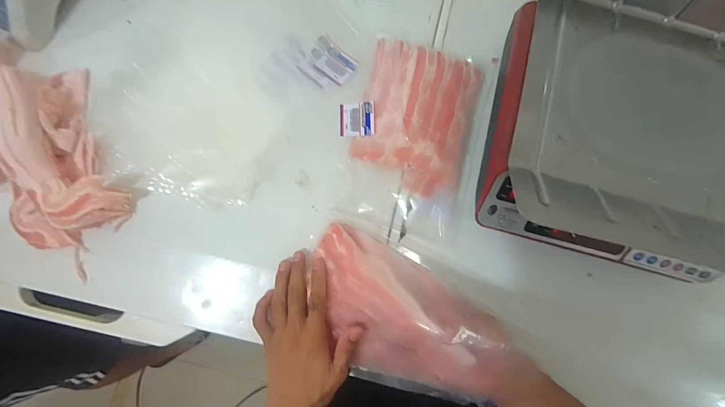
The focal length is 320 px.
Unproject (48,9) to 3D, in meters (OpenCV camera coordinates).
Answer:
(-0.426, -0.263, 0.428)

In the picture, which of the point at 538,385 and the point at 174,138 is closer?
the point at 538,385

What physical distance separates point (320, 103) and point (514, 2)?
1.194 ft

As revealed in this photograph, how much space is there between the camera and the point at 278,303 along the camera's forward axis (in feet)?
1.309

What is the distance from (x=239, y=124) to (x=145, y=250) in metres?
0.214

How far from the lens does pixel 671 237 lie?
333 millimetres

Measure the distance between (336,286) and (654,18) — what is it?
53.7 cm

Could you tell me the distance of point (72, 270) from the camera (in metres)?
0.408

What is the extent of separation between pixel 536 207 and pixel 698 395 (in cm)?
46.2

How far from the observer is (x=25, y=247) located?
0.402 metres

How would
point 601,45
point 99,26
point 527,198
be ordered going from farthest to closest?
1. point 99,26
2. point 601,45
3. point 527,198

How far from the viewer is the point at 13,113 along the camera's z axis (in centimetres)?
36.8

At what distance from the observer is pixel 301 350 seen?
375 millimetres

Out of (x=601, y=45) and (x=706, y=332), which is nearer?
(x=601, y=45)

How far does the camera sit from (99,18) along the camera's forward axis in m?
0.450

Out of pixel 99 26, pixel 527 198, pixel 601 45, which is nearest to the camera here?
pixel 527 198

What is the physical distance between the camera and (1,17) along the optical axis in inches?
16.73

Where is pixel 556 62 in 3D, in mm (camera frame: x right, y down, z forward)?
(239, -174, 390)

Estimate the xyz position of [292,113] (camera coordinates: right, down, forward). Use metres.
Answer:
(-0.101, -0.131, 0.458)

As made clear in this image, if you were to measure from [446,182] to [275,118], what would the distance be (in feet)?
0.862

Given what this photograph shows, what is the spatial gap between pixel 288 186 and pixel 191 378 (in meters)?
1.376

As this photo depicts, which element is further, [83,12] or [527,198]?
[83,12]

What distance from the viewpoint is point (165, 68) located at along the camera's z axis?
442 mm
